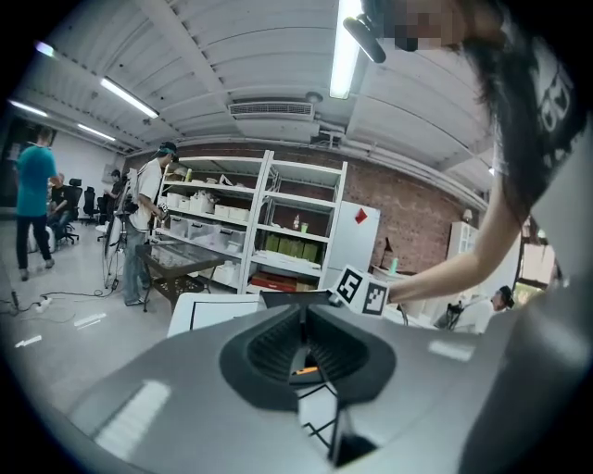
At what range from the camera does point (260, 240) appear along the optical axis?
7.066 feet

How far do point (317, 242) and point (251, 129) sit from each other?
2218mm

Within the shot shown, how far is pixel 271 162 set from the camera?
169.3cm

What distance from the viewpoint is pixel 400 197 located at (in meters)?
2.19

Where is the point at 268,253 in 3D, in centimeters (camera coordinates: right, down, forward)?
(-41.2, 22.9, 185.9)

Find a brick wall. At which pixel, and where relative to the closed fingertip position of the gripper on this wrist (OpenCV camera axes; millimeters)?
(416, 215), offset (2220, -454, 2068)

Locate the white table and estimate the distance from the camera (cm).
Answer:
[210, 311], 32.6 cm

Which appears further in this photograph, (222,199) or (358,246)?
(222,199)

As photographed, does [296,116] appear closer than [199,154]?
Yes

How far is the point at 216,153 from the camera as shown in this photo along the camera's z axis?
246.7cm

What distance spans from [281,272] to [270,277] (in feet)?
0.90

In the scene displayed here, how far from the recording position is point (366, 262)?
1.67 m

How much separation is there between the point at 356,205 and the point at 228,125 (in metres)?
3.05

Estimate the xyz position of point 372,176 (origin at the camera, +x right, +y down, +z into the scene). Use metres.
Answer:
(1.331, -1.080, 2.229)

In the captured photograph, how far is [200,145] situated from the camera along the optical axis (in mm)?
2502

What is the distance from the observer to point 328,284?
172.4 cm

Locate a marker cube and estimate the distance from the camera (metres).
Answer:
[360,292], 0.204 metres

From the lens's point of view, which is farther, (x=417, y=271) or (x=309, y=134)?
(x=417, y=271)

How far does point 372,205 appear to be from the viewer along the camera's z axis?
2247mm

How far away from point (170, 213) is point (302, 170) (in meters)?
2.59
